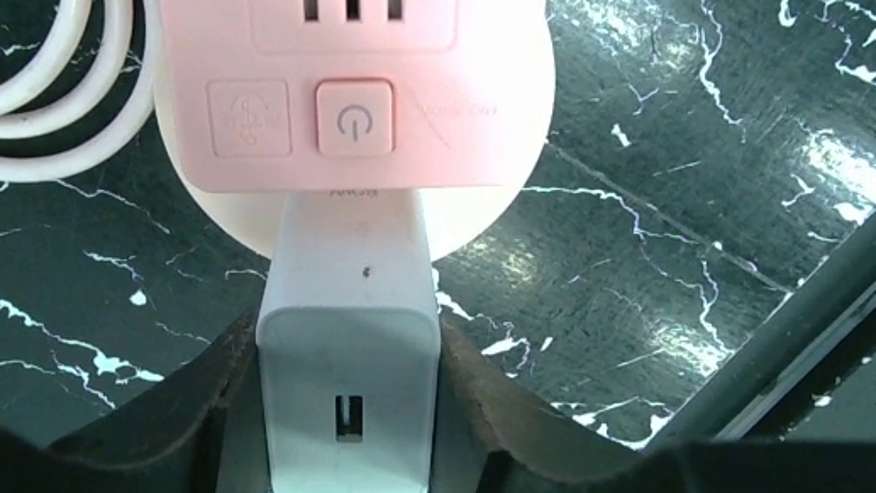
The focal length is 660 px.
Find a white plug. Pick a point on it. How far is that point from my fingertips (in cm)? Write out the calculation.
Where the fingertips would meet: pixel (356, 319), depth: about 14.9 cm
White plug: pixel (349, 336), depth: about 11.1 cm
Forward = object depth - fingertip depth = 11.1 - 14.9 = -3.8 cm
Right of the fingertips: about -0.1 cm
Down from the fingertips: about -0.2 cm
Distance = sqrt(forward^2 + right^2 + down^2) = sqrt((-3.8)^2 + (-0.1)^2 + (-0.2)^2) = 3.8 cm
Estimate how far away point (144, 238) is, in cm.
21.2
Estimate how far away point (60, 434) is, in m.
0.247
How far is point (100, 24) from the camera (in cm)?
18.3
